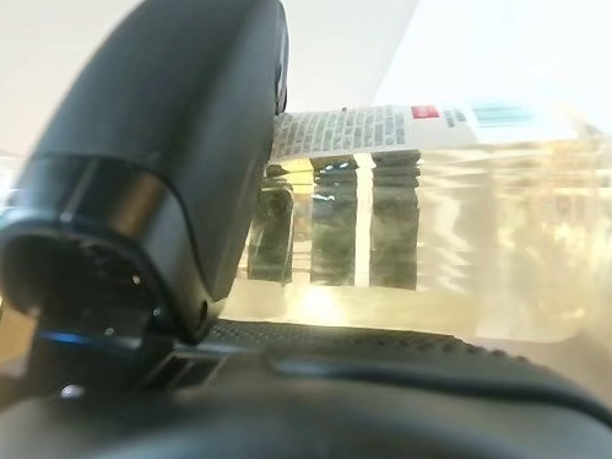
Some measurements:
Q: Where along the depth axis is the point at (72,368), counting from the camera?
[A] 0.109 meters
[B] 0.224 meters
[C] 0.053 meters
A: [C] 0.053 meters
Q: Could you check if the point at (66,323) is closer to the camera than 0.076 meters?
[A] No
[B] Yes
A: [B] Yes
Q: The point at (72,368) is how far from the point at (501,77)?
[A] 0.046 meters
[B] 0.023 meters
[C] 0.090 meters
[D] 0.176 meters
A: [D] 0.176 meters
